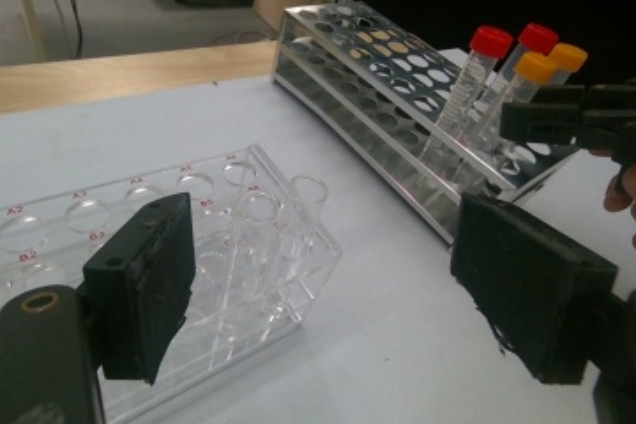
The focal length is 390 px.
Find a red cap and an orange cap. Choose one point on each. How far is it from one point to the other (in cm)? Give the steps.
Red cap: pixel (492, 43), depth ≈ 22.2 cm
Orange cap: pixel (536, 66), depth ≈ 22.8 cm
Difference across the image ≈ 3.2 cm
Depth difference = 22.8 - 22.2 = 0.6 cm
Distance = √(difference across the image² + depth difference²) = √(3.2² + 0.6²) = 3.3 cm
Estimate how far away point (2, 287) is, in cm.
13.2
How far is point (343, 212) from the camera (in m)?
0.29
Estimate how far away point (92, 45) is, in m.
1.65
